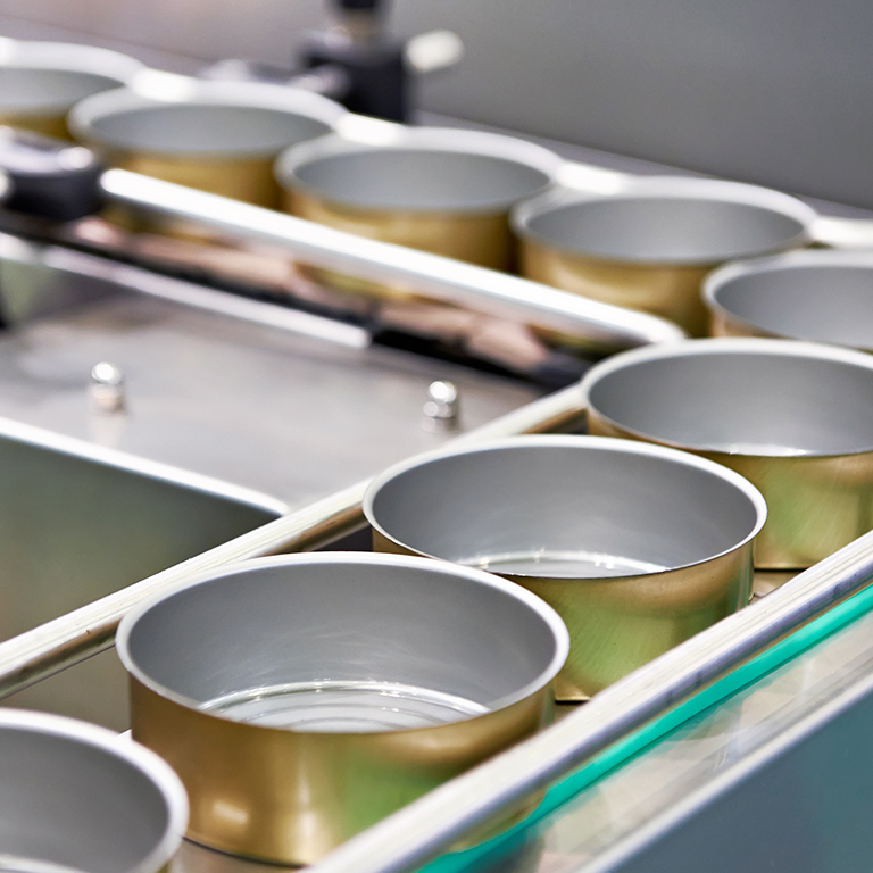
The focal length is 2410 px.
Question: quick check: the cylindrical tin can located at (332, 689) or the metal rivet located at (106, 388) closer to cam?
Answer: cylindrical tin can

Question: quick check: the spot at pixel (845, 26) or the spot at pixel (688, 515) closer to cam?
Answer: spot at pixel (688, 515)

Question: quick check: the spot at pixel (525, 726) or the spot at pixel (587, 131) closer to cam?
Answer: spot at pixel (525, 726)

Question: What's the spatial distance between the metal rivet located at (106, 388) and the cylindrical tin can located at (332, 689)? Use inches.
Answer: 7.7

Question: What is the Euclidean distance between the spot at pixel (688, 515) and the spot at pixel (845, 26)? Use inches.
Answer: 11.4

